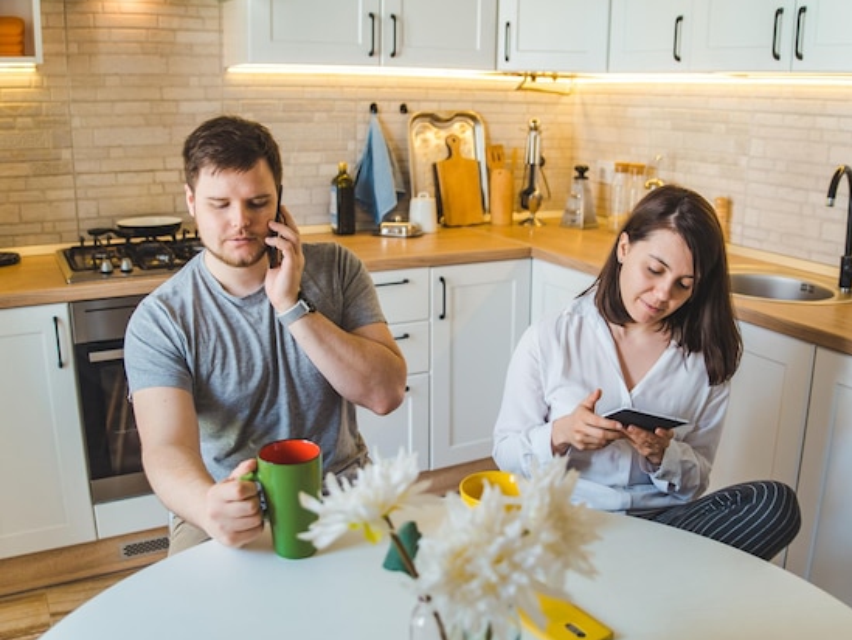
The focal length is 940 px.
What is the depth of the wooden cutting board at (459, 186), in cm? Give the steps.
Endpoints: (453, 135), (462, 226)
Physical size: about 37.1 cm
Size in pixels = sqrt((462 - 453)^2 + (226 - 135)^2) = 91 px
Distance from the camera = focal length * physical size / size in pixels = 940 * 37.1 / 91 = 383.2 cm
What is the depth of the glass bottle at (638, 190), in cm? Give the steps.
Endpoints: (635, 162), (629, 211)
Physical size: about 19.8 cm
Size in pixels = sqrt((635 - 629)^2 + (211 - 162)^2) = 49 px
Distance from the camera = focal length * physical size / size in pixels = 940 * 19.8 / 49 = 379.8 cm
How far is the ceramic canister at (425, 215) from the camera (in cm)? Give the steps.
Endpoints: (423, 191), (423, 233)
Physical size: about 16.0 cm
Size in pixels = 233 - 191 = 42 px
Distance from the camera = focal length * physical size / size in pixels = 940 * 16.0 / 42 = 358.1 cm
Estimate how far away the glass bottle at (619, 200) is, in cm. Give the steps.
Endpoints: (618, 161), (617, 230)
Physical size: about 28.0 cm
Size in pixels = sqrt((618 - 617)^2 + (230 - 161)^2) = 69 px
Distance from the camera = focal length * physical size / size in pixels = 940 * 28.0 / 69 = 381.4 cm
